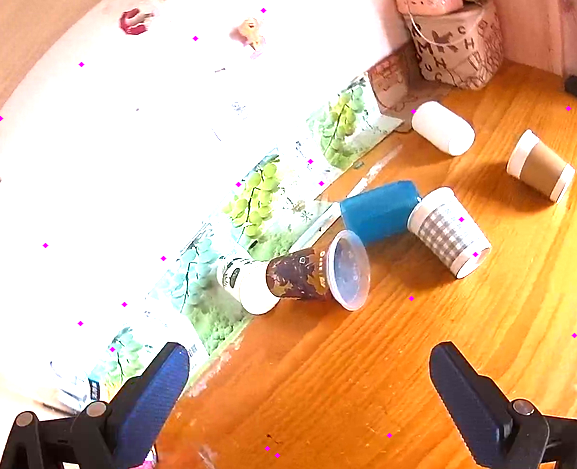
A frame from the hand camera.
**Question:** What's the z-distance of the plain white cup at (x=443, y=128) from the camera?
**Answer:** Roughly 14.8 inches.

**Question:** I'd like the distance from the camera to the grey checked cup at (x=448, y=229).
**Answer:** Roughly 11.0 inches.

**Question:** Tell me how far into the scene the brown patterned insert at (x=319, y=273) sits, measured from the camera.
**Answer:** Roughly 12.3 inches.

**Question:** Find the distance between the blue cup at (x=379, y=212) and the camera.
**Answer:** Roughly 13.9 inches.

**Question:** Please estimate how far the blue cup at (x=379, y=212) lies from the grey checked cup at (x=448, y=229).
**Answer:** Roughly 3.7 inches.

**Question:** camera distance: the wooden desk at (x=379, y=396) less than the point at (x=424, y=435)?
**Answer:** No.

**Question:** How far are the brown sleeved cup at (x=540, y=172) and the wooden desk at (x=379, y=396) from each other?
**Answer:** Roughly 12.8 inches.

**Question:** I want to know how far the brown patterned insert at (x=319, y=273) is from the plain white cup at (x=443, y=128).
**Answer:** Roughly 11.2 inches.

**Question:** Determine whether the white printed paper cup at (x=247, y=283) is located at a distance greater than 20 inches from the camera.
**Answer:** No.

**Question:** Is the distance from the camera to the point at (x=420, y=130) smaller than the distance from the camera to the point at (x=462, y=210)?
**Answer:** No.

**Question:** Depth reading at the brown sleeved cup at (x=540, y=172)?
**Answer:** Roughly 10.1 inches.

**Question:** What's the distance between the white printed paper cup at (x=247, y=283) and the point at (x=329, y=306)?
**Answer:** Roughly 4.2 inches.

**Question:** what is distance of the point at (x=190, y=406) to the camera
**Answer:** Roughly 15.0 inches.

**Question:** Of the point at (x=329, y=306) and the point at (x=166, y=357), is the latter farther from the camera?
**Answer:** No.

